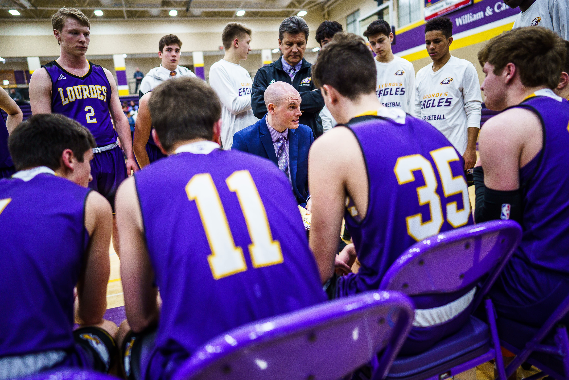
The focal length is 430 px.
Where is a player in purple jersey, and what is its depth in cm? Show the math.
Pixel: (381, 188)
Edges: (336, 35), (429, 345)
Size in the image = √((429 - 336)² + (345 - 35)²) = 324 px
Physical size ≈ 87.2 cm
Distance = focal length × physical size / size in the image = 430 × 87.2 / 324 = 115.7 cm
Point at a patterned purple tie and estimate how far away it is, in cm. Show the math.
Pixel: (281, 155)
Edges: (279, 135), (287, 176)
Size in the image = √((287 - 279)² + (176 - 135)²) = 42 px
Physical size ≈ 22.4 cm
Distance = focal length × physical size / size in the image = 430 × 22.4 / 42 = 229.3 cm
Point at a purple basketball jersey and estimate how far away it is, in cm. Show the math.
Pixel: (402, 193)
Edges: (369, 289), (425, 122)
Size in the image = √((425 - 369)² + (289 - 122)²) = 176 px
Physical size ≈ 46.9 cm
Distance = focal length × physical size / size in the image = 430 × 46.9 / 176 = 114.6 cm
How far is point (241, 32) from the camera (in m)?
3.12
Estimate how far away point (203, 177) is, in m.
0.99
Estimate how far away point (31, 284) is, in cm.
102.2
